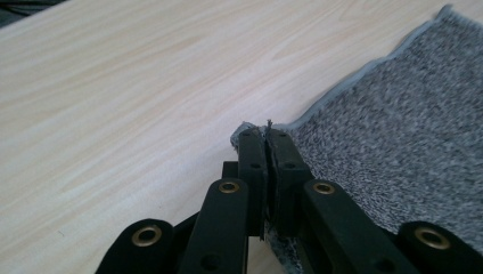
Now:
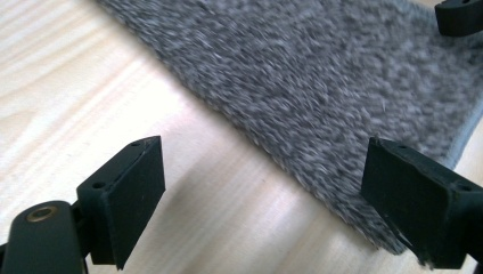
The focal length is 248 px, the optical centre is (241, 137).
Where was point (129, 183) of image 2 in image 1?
on the gripper
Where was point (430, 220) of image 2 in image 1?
on the gripper
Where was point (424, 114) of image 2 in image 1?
out of view
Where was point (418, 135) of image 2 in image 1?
out of view
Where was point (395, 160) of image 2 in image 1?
on the gripper
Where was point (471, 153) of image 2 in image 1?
out of view
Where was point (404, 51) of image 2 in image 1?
out of view
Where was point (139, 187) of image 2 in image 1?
on the gripper
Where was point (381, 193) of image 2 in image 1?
on the gripper
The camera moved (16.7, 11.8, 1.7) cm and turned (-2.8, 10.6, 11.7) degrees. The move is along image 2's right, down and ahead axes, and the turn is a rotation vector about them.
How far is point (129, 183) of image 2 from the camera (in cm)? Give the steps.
Same point in image 1: it moves with the camera, so can't triangulate
Depth ≈ 7.0 cm
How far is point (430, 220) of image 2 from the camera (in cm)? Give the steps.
Same point in image 1: it moves with the camera, so can't triangulate
Depth ≈ 6.5 cm
